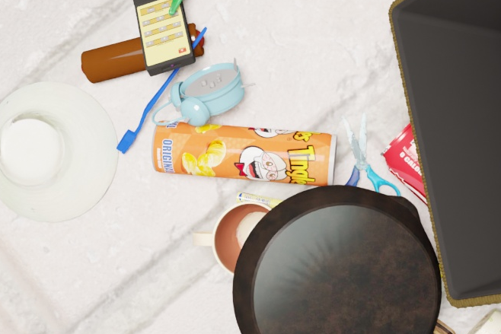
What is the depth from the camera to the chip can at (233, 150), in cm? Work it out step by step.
Edge pixels: (152, 147), (335, 160)
Real size across the view ≈ 21.5 cm
Apparent size = sqrt((335 - 152)^2 + (160 - 147)^2) = 183 px
Focal length ≈ 700 px
Depth = focal length * real size / apparent size = 700 * 21.5 / 183 = 82.2 cm
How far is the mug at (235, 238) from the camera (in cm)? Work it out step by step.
Edge pixels: (265, 205), (227, 270)
Real size across the view ≈ 8.7 cm
Apparent size = sqrt((265 - 227)^2 + (270 - 205)^2) = 75 px
Depth = focal length * real size / apparent size = 700 * 8.7 / 75 = 81.2 cm
